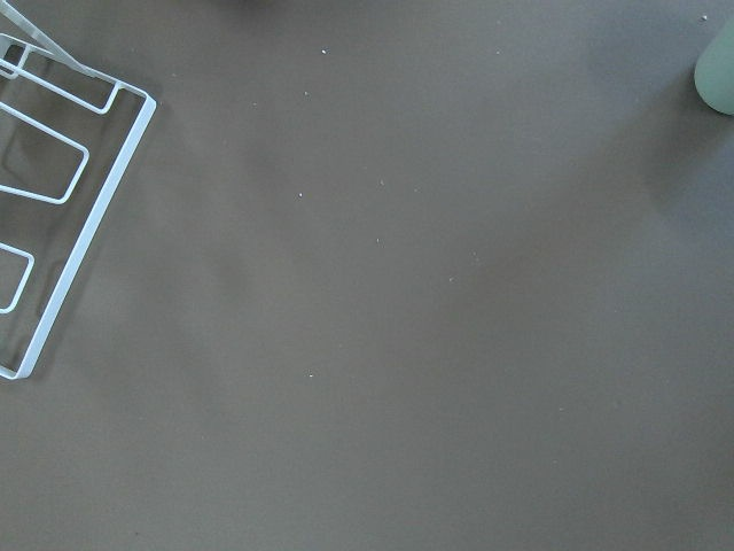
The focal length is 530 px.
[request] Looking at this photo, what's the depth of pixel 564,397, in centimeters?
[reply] Depth: 37.5 cm.
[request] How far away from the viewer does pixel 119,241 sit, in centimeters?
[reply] About 39.3 cm from the camera.
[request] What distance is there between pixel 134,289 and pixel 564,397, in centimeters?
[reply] It comes to 31.8 cm.
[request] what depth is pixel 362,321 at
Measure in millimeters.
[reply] Pixel 362,321 sits about 383 mm away.
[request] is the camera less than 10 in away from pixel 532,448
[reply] no
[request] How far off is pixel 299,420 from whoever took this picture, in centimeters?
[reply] Maybe 37.8 cm.
